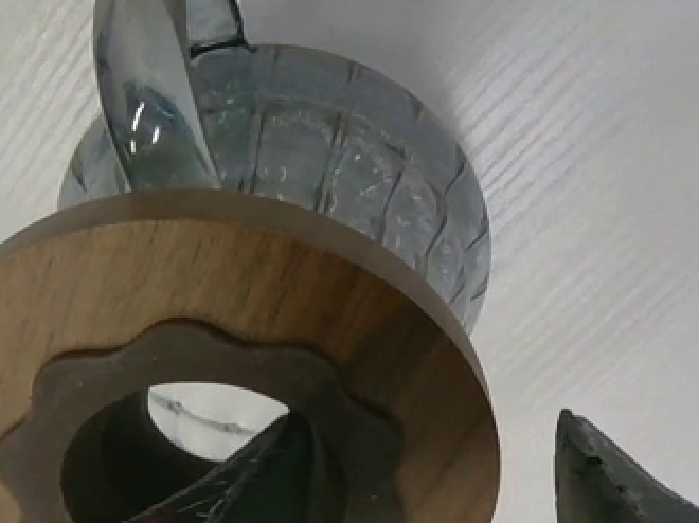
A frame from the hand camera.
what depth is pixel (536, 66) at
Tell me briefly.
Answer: Somewhere near 215 mm.
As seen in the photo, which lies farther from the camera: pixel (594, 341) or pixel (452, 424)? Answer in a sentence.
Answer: The more distant is pixel (594, 341).
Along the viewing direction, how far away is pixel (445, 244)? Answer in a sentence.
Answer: I'd estimate 221 mm.
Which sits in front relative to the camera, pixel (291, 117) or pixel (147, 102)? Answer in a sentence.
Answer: I'd say pixel (147, 102).
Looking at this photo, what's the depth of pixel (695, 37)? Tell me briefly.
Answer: Roughly 210 mm from the viewpoint.
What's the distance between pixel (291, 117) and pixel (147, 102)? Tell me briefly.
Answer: Approximately 66 mm.
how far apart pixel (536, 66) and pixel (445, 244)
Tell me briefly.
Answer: Close to 52 mm.
